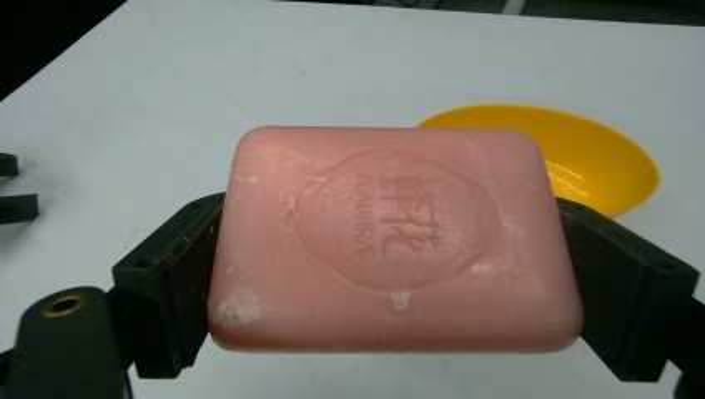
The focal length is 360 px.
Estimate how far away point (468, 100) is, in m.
0.303
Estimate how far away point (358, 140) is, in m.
0.086
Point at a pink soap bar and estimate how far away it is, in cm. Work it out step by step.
Location: (393, 251)
Edges: (220, 238), (564, 240)
Apparent span = √((564 - 220)² + (240 - 238)²) = 344 px
Actual span ≈ 7.4 cm
Distance = focal length · actual span / apparent span = 360 · 7.4 / 344 = 7.7 cm
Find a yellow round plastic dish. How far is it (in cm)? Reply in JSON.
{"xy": [602, 172], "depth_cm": 20.3}
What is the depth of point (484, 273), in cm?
7.3
